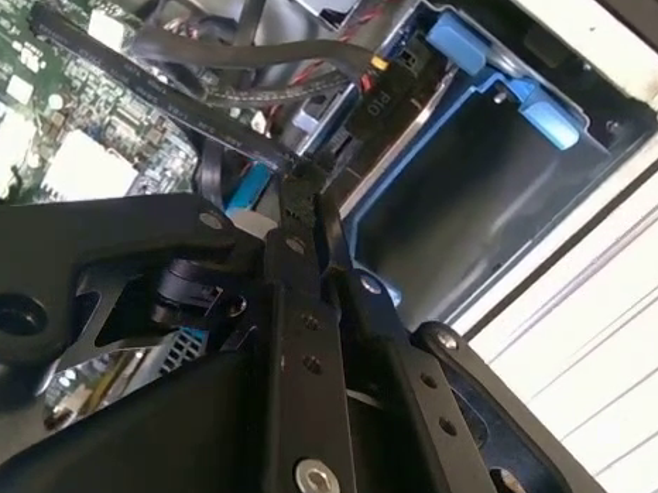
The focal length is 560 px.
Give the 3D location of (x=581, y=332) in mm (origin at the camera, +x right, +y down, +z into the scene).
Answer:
(155, 53, 360)

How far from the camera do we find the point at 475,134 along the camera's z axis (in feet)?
0.847

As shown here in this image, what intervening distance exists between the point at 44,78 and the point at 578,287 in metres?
0.334

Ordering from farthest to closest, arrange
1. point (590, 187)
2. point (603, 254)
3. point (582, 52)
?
point (603, 254) > point (590, 187) > point (582, 52)

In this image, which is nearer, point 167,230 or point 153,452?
point 153,452

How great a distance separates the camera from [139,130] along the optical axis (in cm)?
30.4

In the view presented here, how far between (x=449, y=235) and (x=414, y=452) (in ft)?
0.499

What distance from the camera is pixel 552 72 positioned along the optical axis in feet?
0.495

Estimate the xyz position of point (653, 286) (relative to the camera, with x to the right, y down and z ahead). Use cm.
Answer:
(18.9, 2.3, 34.3)

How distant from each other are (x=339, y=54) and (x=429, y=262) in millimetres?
100

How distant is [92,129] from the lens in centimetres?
30.5

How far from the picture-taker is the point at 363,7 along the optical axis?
0.663 feet

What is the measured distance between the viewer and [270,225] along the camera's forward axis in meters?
0.129

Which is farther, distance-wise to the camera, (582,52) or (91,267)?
(582,52)

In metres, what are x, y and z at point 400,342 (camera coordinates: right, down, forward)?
(0.012, 0.017, 0.100)

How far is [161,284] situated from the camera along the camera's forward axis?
103 millimetres

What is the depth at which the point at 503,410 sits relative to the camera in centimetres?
10.4

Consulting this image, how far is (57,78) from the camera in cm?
29.6

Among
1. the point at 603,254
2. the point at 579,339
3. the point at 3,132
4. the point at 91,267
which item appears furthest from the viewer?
the point at 579,339

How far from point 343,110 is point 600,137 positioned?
0.235 ft

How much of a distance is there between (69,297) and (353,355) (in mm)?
54

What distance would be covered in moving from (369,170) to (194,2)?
0.176 metres

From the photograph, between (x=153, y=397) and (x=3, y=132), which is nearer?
(x=153, y=397)
